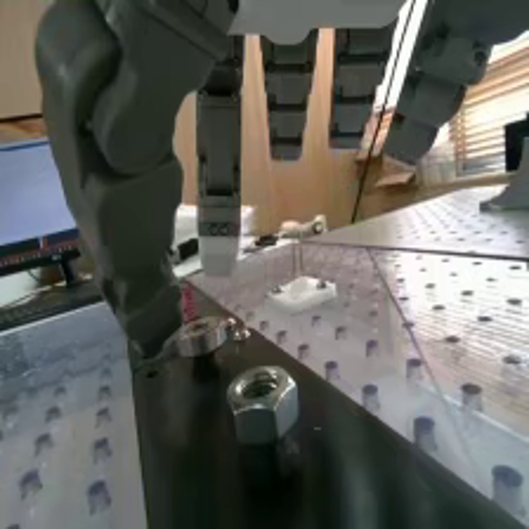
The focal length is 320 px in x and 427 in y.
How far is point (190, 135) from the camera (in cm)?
247.5
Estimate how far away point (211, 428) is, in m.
0.11
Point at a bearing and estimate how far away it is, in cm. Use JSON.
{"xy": [204, 338], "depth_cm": 14.6}
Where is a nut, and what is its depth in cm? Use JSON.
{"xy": [263, 405], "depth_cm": 8.5}
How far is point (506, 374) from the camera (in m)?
0.12
